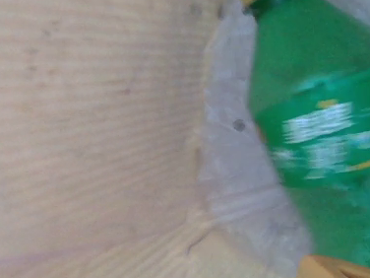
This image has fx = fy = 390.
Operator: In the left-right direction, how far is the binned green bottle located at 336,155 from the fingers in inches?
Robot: Right 2.8 inches
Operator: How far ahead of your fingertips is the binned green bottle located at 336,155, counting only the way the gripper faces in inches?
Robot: Approx. 2.0 inches
